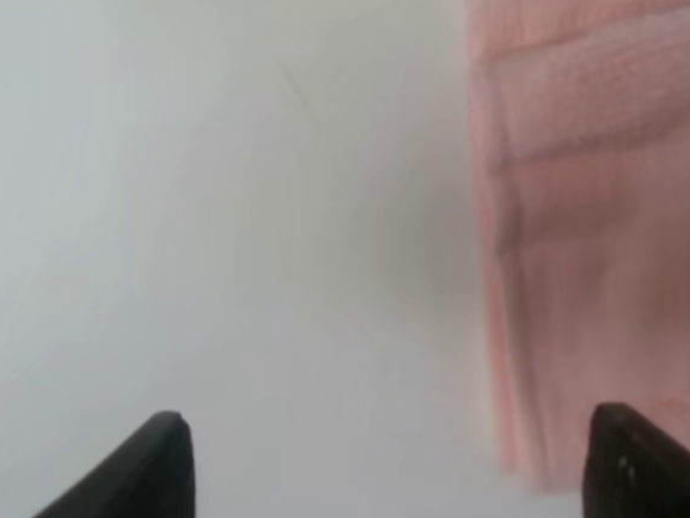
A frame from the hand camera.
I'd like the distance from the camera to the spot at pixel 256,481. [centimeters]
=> 19.3
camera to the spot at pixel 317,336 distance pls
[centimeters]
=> 17.8
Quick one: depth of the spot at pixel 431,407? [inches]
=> 7.2
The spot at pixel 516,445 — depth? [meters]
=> 0.187
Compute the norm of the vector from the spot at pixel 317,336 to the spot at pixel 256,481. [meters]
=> 0.045
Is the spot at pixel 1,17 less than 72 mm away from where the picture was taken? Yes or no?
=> no
